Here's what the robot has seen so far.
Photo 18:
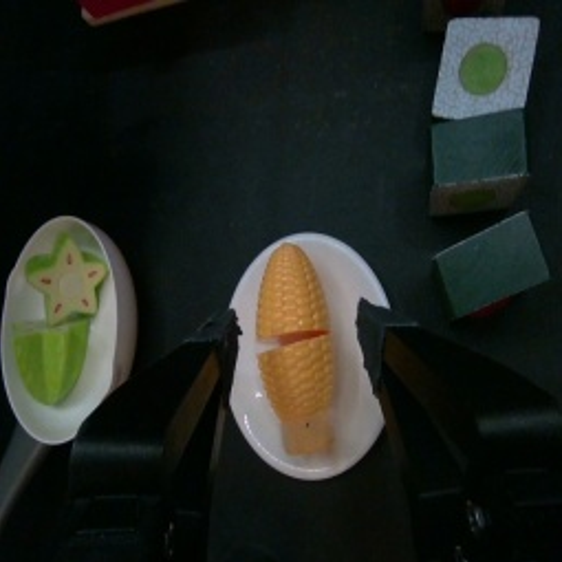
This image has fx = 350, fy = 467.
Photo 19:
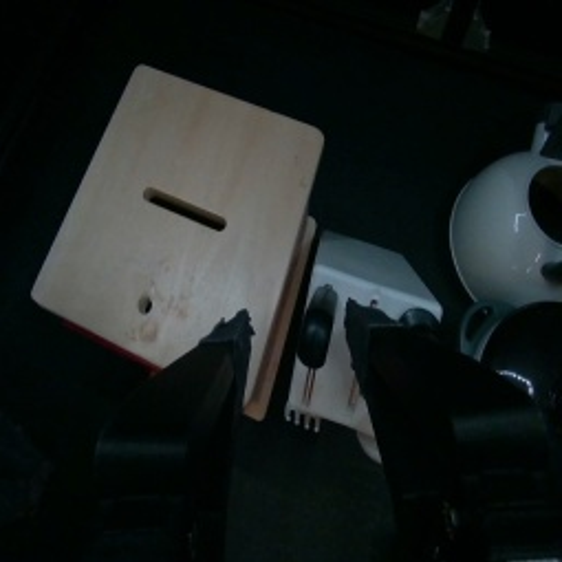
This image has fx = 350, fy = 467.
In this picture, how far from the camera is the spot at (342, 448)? 29.9 cm
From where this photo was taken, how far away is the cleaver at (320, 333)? 14.2 cm
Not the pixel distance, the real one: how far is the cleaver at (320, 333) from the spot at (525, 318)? 20.3 cm
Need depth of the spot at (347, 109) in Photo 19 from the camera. 38.7 cm
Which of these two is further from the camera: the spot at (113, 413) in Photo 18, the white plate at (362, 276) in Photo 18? the white plate at (362, 276) in Photo 18
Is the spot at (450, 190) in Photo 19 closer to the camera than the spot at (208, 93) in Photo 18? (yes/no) no
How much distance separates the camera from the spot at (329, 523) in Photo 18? 20.5 cm
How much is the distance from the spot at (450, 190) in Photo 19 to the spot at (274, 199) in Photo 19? 22.0 cm
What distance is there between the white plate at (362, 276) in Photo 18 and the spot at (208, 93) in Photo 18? 16.3 cm
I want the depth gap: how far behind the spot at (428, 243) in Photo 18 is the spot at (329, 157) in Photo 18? 2.9 cm
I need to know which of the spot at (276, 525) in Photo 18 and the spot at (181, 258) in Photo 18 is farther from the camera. the spot at (181, 258) in Photo 18
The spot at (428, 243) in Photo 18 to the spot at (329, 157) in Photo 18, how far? 7.3 cm
